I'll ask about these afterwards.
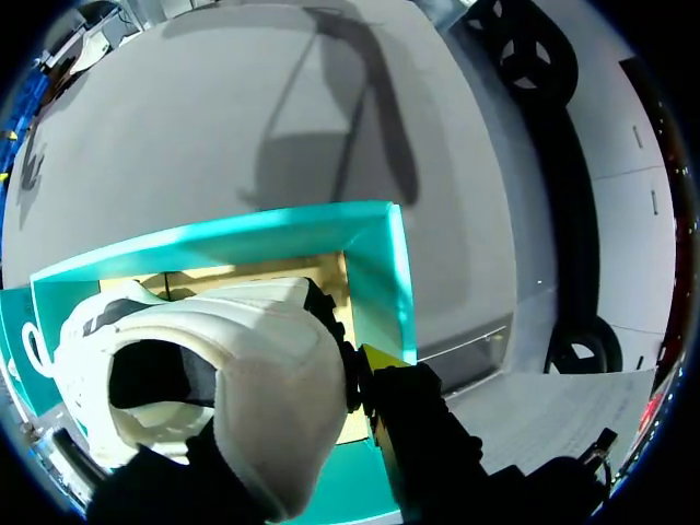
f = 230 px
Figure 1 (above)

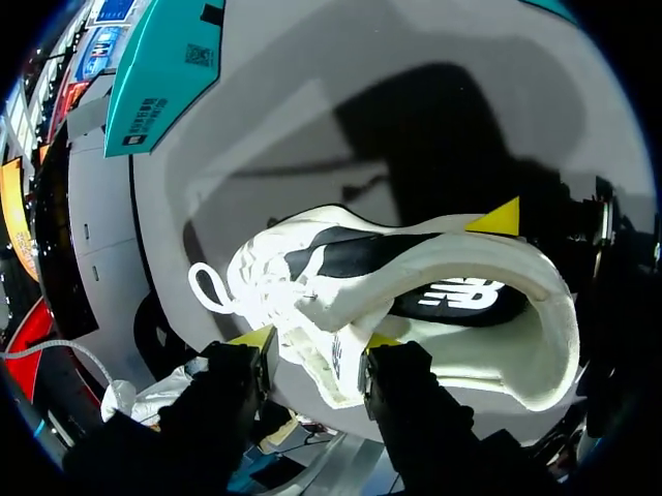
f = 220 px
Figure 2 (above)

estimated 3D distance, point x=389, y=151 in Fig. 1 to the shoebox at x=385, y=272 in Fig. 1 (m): 0.200
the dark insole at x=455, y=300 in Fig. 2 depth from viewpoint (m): 0.118
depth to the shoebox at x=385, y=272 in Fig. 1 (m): 0.133
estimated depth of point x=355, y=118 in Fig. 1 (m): 0.258
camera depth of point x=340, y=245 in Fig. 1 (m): 0.215
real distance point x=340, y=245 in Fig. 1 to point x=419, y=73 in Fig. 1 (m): 0.332
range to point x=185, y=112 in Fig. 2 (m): 0.284
